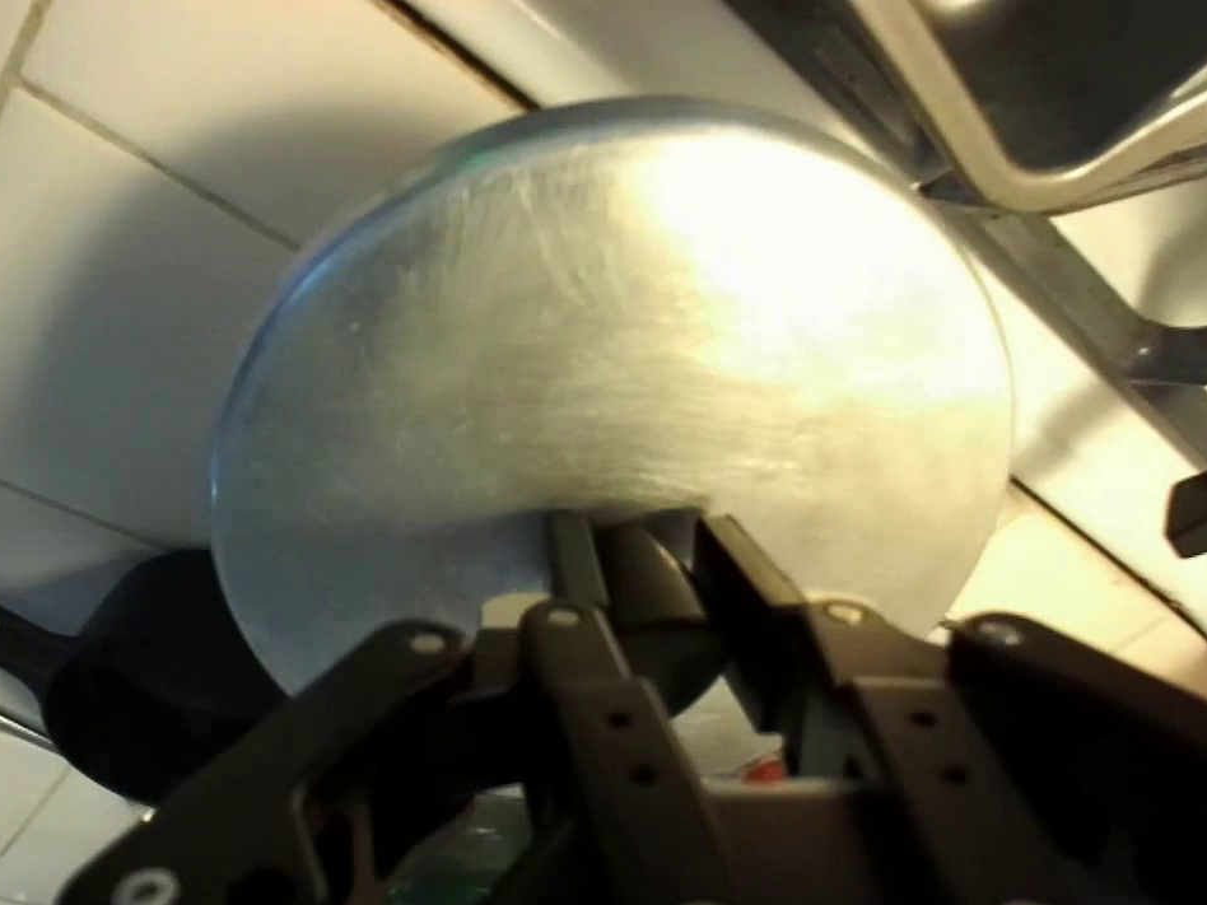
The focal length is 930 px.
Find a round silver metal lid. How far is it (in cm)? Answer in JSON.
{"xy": [643, 316], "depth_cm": 14.8}
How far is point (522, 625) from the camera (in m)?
0.13
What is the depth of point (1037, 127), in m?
0.18
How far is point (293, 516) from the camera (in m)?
0.16
